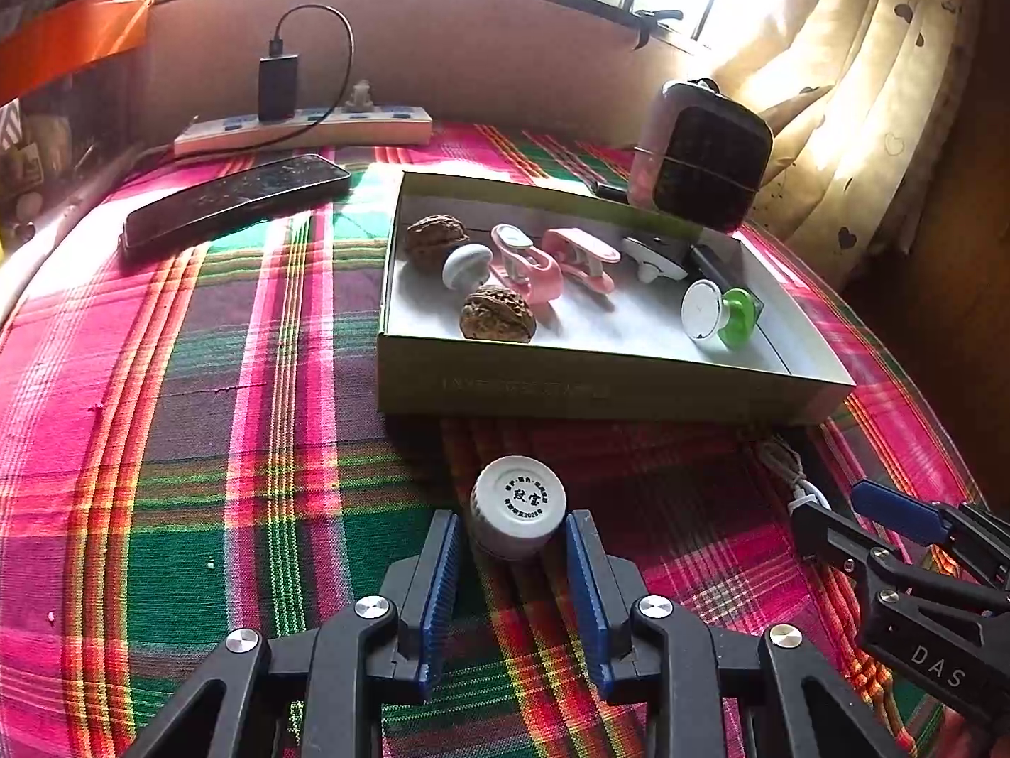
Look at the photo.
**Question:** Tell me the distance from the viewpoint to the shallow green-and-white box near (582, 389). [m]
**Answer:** 0.154

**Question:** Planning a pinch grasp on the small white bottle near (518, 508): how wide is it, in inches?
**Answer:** 1.1

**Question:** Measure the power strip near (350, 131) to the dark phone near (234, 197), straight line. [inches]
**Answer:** 6.6

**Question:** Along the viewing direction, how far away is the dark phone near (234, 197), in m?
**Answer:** 0.213

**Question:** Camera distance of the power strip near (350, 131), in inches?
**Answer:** 12.8

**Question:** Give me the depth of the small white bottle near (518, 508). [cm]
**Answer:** 11.9

